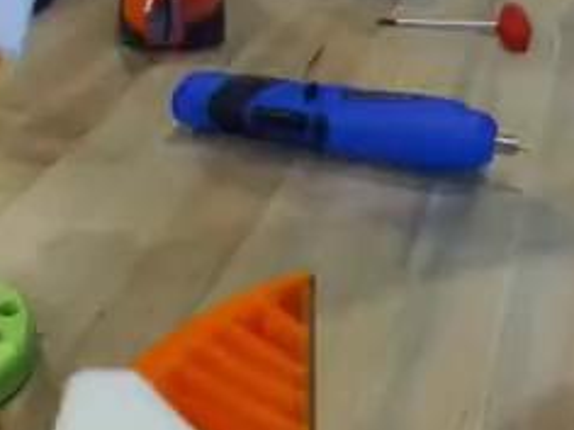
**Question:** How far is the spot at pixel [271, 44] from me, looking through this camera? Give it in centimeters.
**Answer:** 71.5

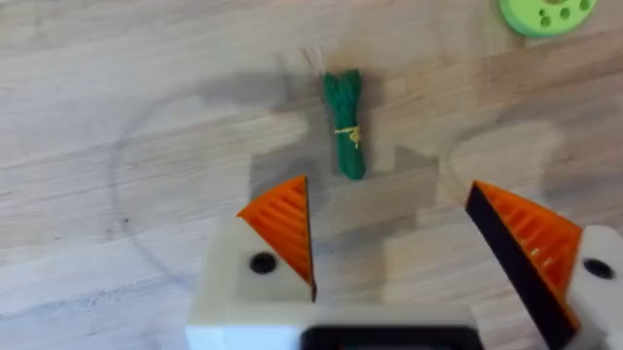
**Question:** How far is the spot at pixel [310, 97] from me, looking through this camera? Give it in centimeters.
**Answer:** 33.7

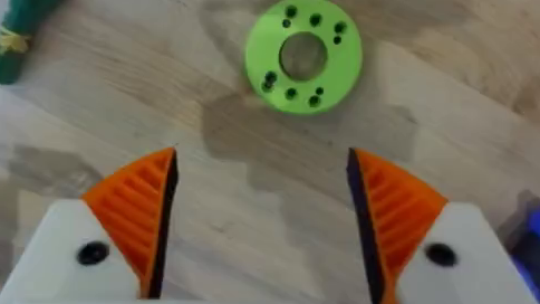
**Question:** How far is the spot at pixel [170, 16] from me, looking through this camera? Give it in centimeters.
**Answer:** 32.1

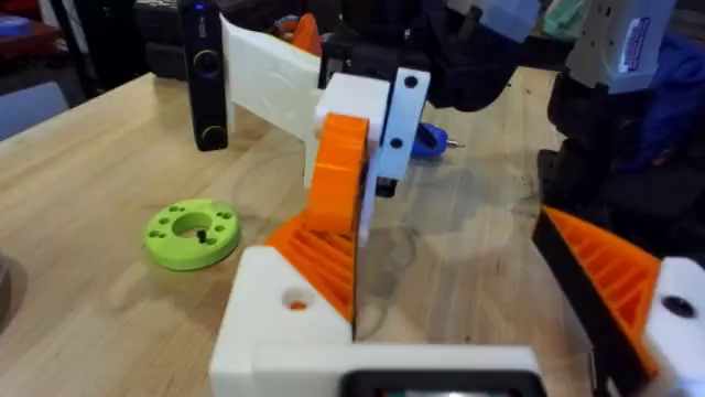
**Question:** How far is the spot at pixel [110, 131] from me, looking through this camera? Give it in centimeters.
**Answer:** 57.6

